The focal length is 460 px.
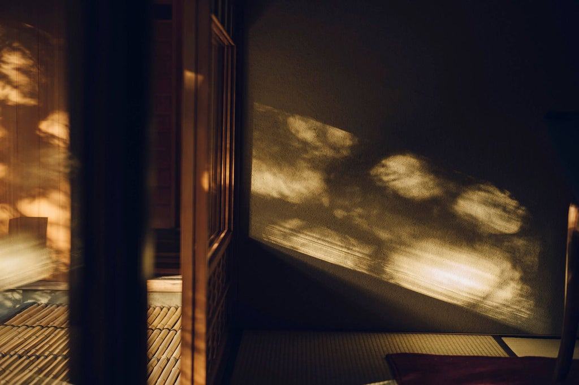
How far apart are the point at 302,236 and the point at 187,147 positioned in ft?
4.38

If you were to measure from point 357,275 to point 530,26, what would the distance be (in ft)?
6.02

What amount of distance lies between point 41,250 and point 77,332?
124 inches

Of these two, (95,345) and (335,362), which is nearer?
(95,345)

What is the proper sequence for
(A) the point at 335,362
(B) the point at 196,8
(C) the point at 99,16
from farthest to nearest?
(A) the point at 335,362 → (B) the point at 196,8 → (C) the point at 99,16

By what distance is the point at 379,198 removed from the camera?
2848 millimetres

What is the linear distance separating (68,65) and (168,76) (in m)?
3.67

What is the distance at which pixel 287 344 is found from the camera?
2.70m

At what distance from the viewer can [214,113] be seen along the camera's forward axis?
2.34 metres

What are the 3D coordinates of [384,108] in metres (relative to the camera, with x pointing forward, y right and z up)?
(2.80, 0.58, 0.51)

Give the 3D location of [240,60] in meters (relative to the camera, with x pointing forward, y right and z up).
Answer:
(2.73, -0.30, 0.79)

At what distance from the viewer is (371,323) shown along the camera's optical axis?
2916 millimetres

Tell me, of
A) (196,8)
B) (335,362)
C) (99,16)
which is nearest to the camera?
(99,16)

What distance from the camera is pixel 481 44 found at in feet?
9.04

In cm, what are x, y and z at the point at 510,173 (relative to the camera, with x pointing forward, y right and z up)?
(282, 137, 12)

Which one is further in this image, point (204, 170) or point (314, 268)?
point (314, 268)

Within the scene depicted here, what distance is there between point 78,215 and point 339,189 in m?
2.33

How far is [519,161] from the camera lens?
9.25 ft

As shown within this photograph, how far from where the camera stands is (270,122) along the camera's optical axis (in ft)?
9.16

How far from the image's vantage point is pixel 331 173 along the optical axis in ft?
9.29

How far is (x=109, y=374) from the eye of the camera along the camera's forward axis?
0.58 m

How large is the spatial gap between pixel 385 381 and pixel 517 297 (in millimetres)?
1174

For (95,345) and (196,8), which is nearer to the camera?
(95,345)
